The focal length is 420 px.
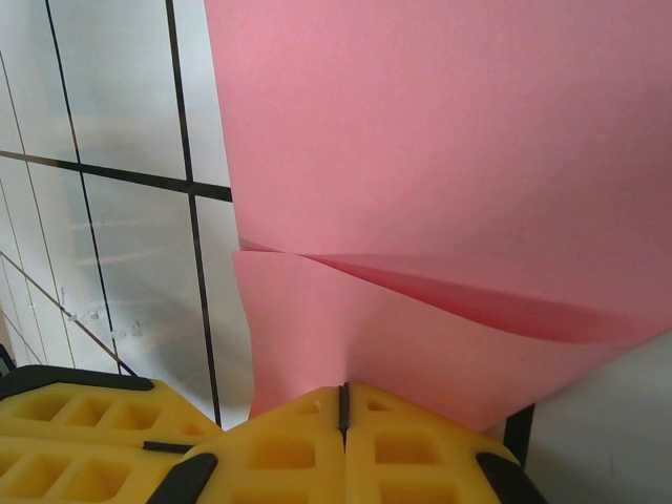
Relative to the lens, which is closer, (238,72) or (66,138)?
(238,72)

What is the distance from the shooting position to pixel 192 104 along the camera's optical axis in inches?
4.43

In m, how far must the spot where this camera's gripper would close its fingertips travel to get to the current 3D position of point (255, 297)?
0.04

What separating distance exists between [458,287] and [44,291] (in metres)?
0.34

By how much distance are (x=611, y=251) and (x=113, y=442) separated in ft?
0.35

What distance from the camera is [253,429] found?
0.07 meters

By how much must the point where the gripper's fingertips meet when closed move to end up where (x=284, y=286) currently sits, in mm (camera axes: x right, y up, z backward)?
(-15, 27, -10)

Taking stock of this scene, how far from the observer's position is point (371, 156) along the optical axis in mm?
76

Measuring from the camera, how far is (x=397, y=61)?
6.8 centimetres

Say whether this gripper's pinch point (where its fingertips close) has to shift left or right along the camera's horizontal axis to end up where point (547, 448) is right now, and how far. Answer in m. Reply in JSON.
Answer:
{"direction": "right", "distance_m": 0.032}

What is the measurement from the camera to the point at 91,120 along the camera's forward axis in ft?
0.54

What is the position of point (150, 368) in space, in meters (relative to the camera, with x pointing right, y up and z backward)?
(-0.083, -0.050, -0.186)

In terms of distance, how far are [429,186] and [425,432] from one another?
4.1cm

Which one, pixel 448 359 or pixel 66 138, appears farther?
pixel 66 138

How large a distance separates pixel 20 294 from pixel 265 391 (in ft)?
1.25

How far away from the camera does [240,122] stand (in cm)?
10.0

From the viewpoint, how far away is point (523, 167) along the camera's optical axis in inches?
2.30

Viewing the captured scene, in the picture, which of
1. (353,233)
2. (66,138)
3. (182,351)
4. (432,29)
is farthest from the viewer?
(66,138)

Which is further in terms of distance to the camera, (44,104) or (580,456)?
(44,104)

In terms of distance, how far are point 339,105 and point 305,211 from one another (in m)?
0.02

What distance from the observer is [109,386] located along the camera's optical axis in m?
0.11

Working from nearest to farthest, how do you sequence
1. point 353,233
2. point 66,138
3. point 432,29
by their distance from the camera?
point 432,29
point 353,233
point 66,138

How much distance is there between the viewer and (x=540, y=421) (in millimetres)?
66

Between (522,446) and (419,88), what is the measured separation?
6.2cm

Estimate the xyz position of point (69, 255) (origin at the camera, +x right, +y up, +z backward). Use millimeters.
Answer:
(-153, 0, -237)

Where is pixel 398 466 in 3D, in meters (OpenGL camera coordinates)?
(0.009, -0.031, -0.061)

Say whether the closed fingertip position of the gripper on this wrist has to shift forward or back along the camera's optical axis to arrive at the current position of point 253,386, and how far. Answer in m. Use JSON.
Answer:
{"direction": "forward", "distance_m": 0.033}
